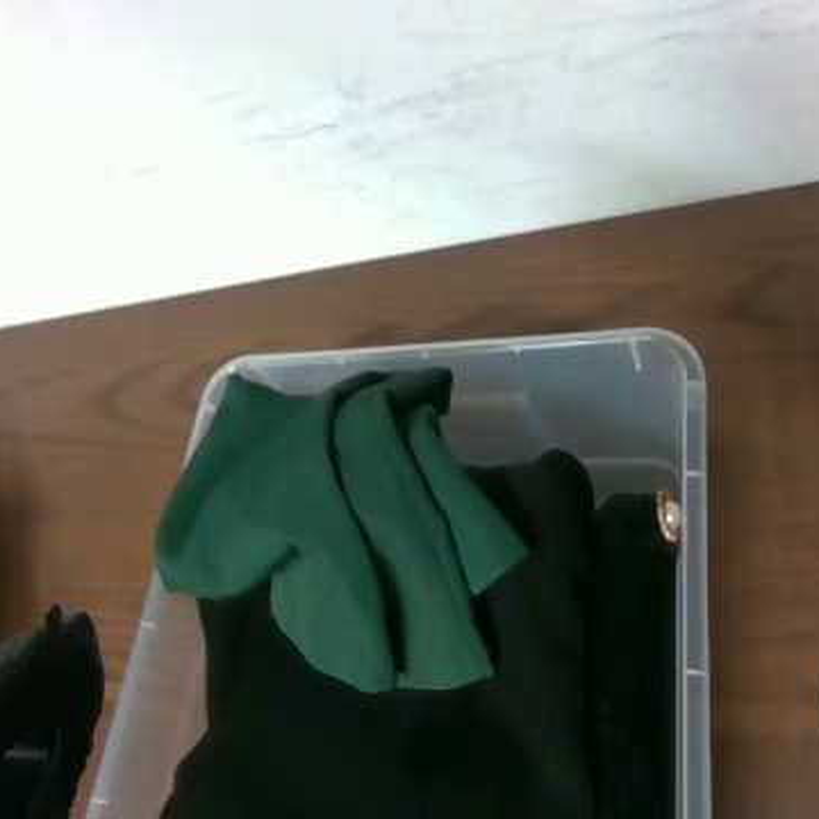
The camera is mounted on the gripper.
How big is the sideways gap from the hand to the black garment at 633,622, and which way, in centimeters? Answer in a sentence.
Taken left-right from the claw, the black garment at 633,622 is located 7.2 centimeters right.
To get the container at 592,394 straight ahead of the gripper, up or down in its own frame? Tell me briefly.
The gripper should go down.
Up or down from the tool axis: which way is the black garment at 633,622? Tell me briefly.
The gripper should go down.
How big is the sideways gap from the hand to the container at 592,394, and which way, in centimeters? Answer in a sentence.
Taken left-right from the claw, the container at 592,394 is located 6.7 centimeters right.
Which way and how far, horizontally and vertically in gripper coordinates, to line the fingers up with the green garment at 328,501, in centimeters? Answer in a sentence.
It's 6.1 centimeters left and 10.4 centimeters down in the gripper's frame.
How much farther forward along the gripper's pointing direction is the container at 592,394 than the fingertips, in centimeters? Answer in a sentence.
Counting only the direction the gripper points, the container at 592,394 is ahead of the jaw tips by 29.0 centimeters.
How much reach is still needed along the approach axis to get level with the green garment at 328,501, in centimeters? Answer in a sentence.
Ignoring sideways offset, the green garment at 328,501 is ahead of the fingertips along the gripper's pointing direction by 20.9 centimeters.
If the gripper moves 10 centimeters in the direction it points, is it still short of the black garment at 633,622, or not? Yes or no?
yes
